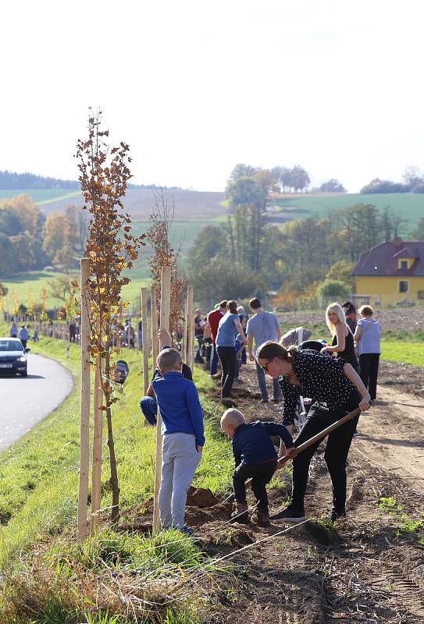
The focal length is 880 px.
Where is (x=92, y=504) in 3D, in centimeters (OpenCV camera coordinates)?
(-95, 153, 702)

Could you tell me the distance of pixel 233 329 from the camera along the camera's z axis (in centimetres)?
1602

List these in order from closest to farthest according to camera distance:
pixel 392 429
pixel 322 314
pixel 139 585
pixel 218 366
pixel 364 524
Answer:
pixel 139 585, pixel 364 524, pixel 392 429, pixel 218 366, pixel 322 314

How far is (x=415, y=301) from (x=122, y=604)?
6532cm

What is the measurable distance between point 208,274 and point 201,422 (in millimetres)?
57616

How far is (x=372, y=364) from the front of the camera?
1557 centimetres

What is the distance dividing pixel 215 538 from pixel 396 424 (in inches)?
296

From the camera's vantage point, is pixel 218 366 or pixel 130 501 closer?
pixel 130 501

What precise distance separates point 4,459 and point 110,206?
292 inches

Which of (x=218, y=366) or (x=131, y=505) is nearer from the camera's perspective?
(x=131, y=505)

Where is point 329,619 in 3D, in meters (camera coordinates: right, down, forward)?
(0.71, 1.86, 5.32)

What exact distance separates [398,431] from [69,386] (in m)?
16.6

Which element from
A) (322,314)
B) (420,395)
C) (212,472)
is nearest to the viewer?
(212,472)

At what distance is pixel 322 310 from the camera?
6184cm

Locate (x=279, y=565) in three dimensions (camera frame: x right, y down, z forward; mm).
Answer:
(470, 1778, 6160)

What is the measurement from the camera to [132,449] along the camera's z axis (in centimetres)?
1216

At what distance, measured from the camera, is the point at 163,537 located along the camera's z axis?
6.17 m

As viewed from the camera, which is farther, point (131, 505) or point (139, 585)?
point (131, 505)

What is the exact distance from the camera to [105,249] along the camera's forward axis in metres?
7.89

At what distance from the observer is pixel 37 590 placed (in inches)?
195

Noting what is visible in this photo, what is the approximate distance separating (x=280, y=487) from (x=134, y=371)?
60.8 feet

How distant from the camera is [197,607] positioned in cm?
499

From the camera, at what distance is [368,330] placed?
50.6 feet
